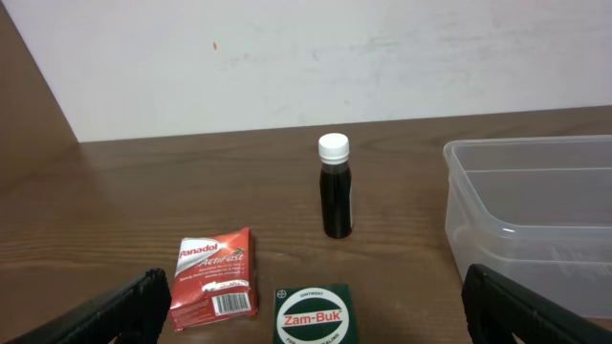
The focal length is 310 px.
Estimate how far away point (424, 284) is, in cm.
28.6
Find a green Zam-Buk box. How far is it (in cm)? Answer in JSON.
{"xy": [313, 310], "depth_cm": 24.7}
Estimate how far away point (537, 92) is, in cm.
57.0
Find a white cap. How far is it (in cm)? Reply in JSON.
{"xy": [332, 141], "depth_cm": 30.3}
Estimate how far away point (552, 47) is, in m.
0.530
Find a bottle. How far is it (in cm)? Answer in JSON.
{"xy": [335, 182], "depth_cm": 31.4}
